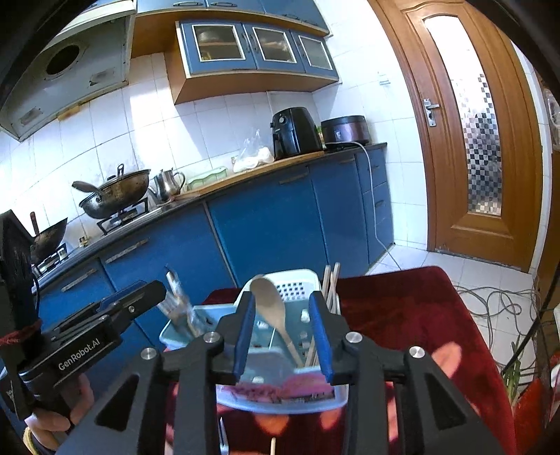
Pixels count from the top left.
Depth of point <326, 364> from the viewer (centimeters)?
It's roughly 7.2cm from the lens.
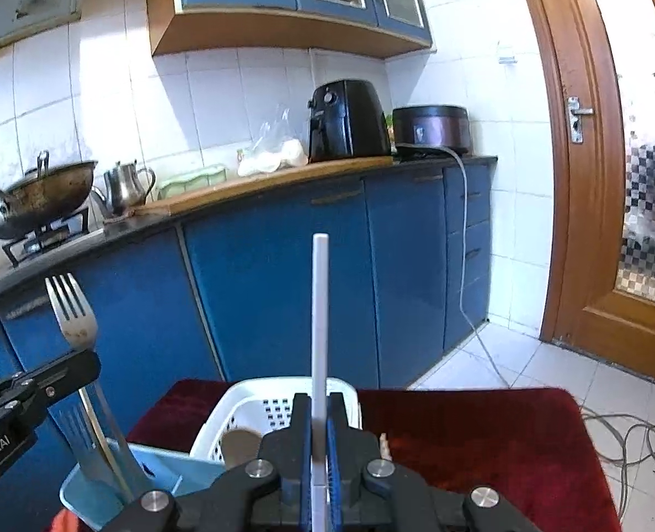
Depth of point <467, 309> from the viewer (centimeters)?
It's roughly 133.9cm from the lens.
